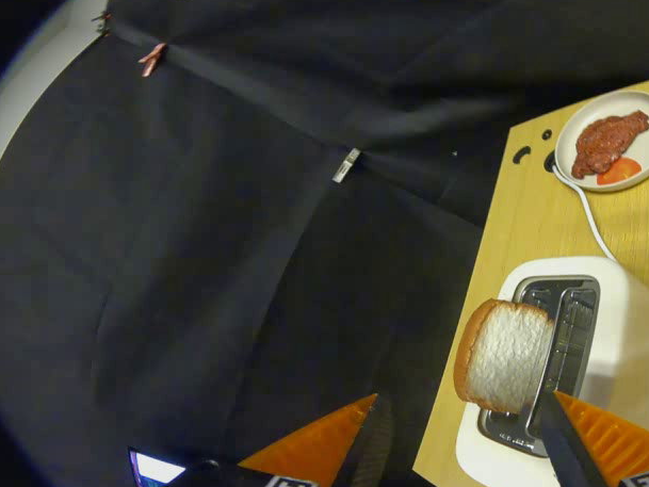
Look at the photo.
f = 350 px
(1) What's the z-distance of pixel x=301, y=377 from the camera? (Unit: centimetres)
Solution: about 77.6 centimetres
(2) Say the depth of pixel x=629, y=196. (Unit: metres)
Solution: about 0.317 metres
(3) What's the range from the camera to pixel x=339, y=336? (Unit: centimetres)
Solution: about 81.7 centimetres
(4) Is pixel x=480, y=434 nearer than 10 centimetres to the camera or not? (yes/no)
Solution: no
